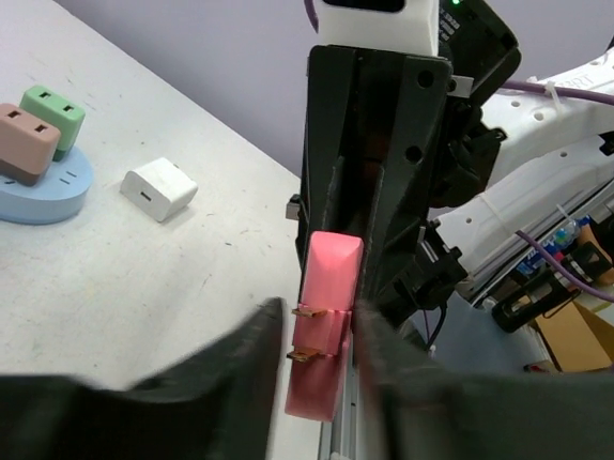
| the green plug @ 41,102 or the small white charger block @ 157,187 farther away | the small white charger block |
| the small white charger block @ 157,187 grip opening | 5.8 cm |
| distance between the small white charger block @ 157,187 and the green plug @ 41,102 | 11.8 cm |
